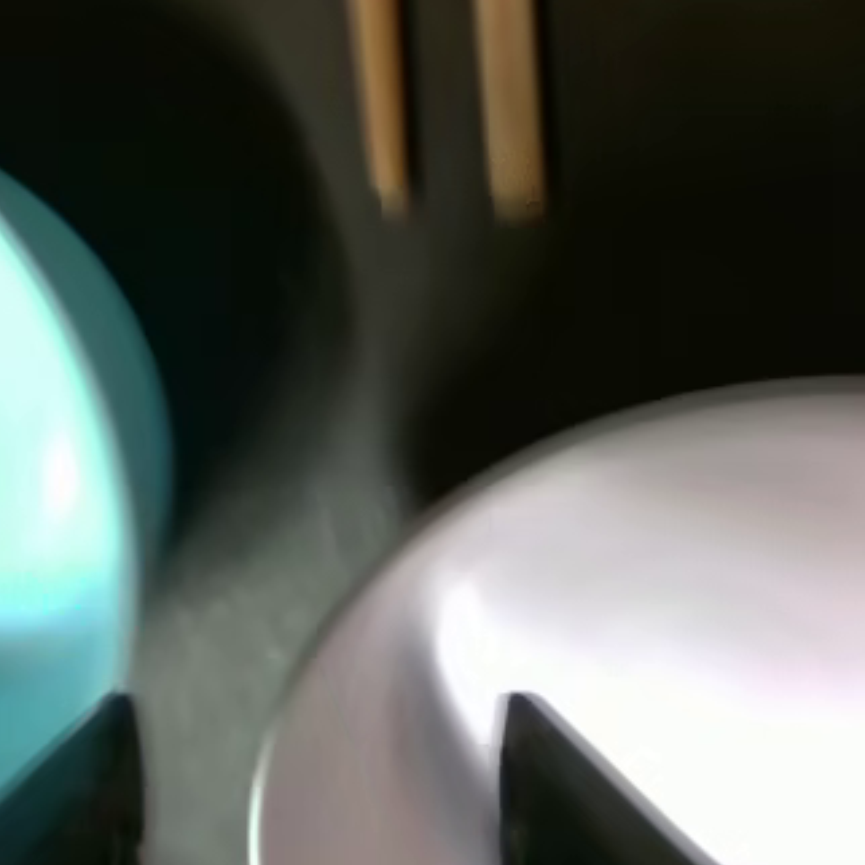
Looking at the wrist camera feed, what's the up/down separation between the chopstick seen at [380, 68] and the gripper's pointing line (centimeters)? No need to be exact.
7 centimeters up

Would the chopstick seen at [380, 68] remain out ahead of the end effector after it moves 14 centimeters forward? Yes or no?
no

Find the left/right offset of the chopstick seen at [380, 68] relative to the tips of the gripper. (Unit: centimeters) No need to be exact.
1 centimeter to the right

